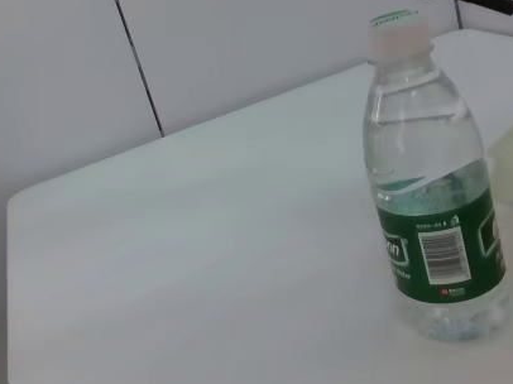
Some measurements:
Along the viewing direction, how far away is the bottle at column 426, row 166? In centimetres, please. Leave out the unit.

38.6

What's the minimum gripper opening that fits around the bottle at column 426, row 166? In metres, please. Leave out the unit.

0.058

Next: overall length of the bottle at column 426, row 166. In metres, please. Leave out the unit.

0.181

